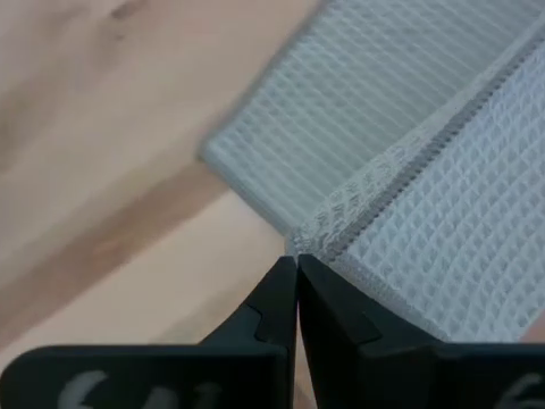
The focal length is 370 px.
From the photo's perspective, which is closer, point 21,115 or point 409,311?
point 409,311

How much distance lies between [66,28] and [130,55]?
0.149ft

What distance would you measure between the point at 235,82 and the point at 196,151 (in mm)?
45

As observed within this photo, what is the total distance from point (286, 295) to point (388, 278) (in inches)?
4.71

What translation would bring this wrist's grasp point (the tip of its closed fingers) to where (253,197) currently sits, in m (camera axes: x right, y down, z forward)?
(-0.017, -0.024, 0.092)

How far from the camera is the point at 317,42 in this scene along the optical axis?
0.678 ft

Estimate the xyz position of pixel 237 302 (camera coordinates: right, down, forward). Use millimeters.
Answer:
(-19, 53, 199)

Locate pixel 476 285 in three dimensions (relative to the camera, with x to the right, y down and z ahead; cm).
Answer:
(10.1, 4.0, 18.5)

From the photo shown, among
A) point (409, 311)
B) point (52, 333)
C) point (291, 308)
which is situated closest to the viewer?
point (291, 308)

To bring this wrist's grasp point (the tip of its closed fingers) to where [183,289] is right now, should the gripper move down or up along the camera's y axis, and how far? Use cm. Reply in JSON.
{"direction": "down", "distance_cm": 2.7}

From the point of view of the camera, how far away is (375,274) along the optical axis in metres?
0.182

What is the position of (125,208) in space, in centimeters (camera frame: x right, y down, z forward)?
(-8.4, 0.2, 20.7)

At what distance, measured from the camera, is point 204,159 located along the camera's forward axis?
0.206 meters

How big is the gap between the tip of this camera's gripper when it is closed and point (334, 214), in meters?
0.087

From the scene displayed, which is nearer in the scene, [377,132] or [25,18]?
[377,132]

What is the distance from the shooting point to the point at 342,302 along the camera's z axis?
74mm

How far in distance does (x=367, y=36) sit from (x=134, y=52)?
0.440 feet

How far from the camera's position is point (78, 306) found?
0.671ft

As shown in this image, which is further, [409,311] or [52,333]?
[52,333]

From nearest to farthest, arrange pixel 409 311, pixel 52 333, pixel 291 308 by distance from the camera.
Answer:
pixel 291 308
pixel 409 311
pixel 52 333

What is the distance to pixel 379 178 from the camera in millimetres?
192

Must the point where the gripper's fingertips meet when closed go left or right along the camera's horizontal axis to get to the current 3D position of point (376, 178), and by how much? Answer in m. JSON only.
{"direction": "right", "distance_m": 0.047}

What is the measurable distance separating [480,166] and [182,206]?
0.160 meters

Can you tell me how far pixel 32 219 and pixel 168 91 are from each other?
0.362 ft

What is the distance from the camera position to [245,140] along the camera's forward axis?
20.4cm

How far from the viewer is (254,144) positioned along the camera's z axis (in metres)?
0.204

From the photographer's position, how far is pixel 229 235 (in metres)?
0.202
